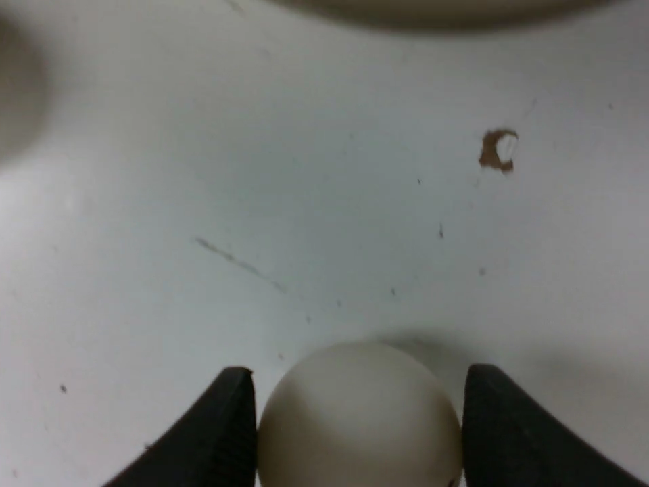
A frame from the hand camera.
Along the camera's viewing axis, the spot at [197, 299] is 5 inches out.
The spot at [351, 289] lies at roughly 5 inches from the camera.
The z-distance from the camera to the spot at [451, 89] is 5 inches.
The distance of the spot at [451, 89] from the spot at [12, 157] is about 4 inches.
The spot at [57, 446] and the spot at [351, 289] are 3 inches apart.
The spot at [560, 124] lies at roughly 5 inches from the camera.
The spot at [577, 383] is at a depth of 6 inches.
